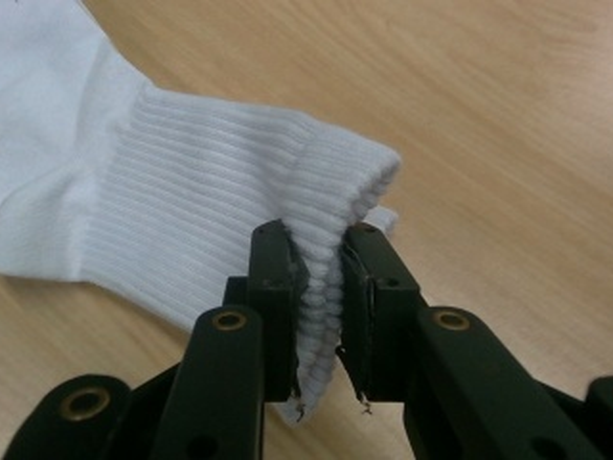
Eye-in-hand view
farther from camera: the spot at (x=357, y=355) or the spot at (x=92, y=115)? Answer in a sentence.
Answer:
Between the spot at (x=357, y=355) and the spot at (x=92, y=115), the greater distance from the camera belongs to the spot at (x=92, y=115).
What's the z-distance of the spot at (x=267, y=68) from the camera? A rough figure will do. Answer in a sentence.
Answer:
Measured from the camera, the spot at (x=267, y=68) is 19 centimetres away.
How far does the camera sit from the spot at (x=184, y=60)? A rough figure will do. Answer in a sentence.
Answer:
The z-distance from the camera to the spot at (x=184, y=60) is 19 centimetres.
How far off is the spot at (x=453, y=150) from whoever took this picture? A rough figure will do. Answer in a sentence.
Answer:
The spot at (x=453, y=150) has a depth from the camera of 17 centimetres.
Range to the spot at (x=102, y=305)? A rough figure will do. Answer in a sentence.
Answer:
The photo places the spot at (x=102, y=305) at a depth of 15 centimetres.
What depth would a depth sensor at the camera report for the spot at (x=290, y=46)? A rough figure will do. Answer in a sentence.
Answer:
The scene depth at the spot at (x=290, y=46) is 20 centimetres.
